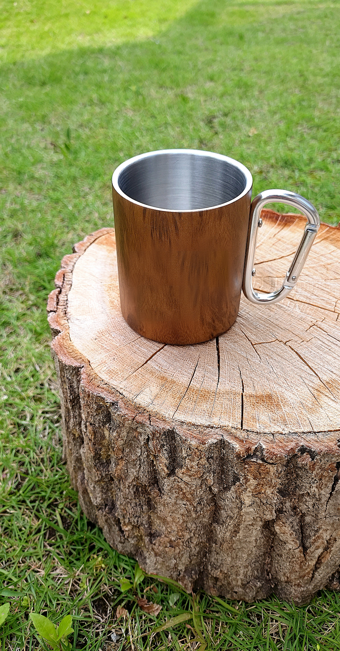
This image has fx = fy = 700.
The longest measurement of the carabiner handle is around 0.062 meters.
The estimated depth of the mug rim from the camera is 0.406 meters.
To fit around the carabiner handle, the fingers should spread 0.034 meters.
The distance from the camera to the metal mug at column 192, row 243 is 0.353 meters.
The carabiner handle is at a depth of 0.383 meters.
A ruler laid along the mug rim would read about 0.077 meters.
